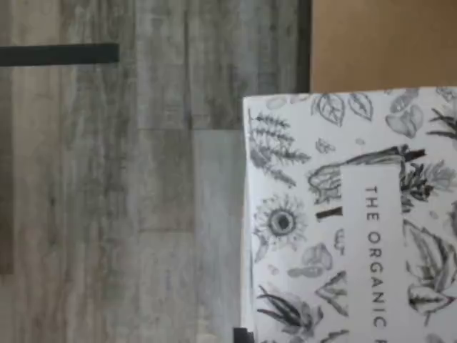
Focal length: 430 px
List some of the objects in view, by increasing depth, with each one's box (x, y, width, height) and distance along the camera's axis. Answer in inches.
brown cardboard box: [311, 0, 146, 92]; 13.0 in
black metal bar: [0, 43, 119, 24]; 16.0 in

